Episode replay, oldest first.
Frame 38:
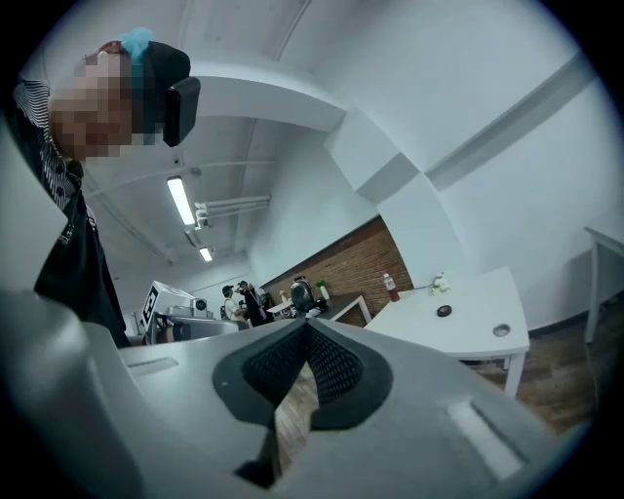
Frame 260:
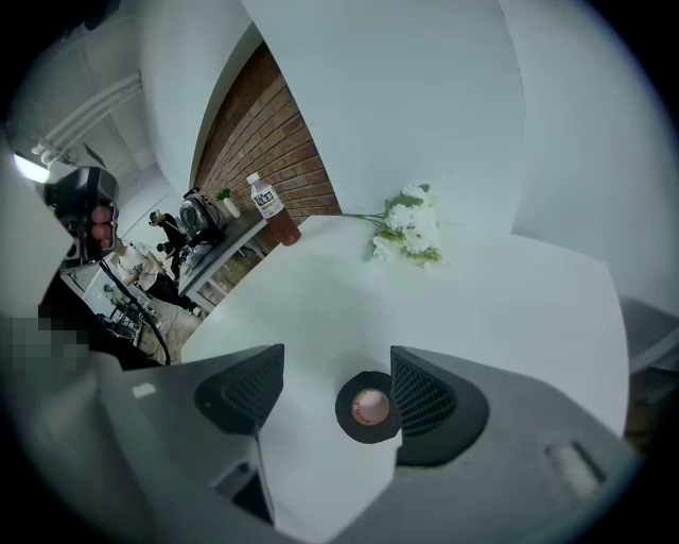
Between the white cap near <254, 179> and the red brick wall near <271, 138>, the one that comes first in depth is the white cap.
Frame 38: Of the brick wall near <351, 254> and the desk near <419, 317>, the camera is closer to the desk.
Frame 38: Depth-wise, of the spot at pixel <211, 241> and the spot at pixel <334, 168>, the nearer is the spot at pixel <334, 168>.
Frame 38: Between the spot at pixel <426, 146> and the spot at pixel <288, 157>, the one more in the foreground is the spot at pixel <426, 146>.
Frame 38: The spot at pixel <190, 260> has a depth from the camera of 14.5 ft.
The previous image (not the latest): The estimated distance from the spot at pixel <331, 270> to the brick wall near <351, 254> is 1.3 ft.
